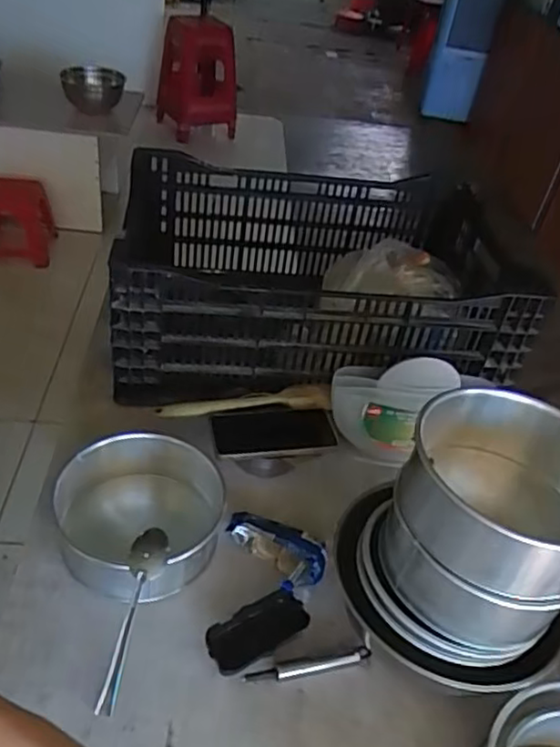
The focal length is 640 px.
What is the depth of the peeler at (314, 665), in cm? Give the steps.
Edge pixels: (244, 679), (371, 652)
Real size ≈ 13.3 cm
Apparent size = sqrt((371 - 244)^2 + (679 - 652)^2) = 130 px
Depth = focal length * real size / apparent size = 640 * 13.3 / 130 = 65.5 cm
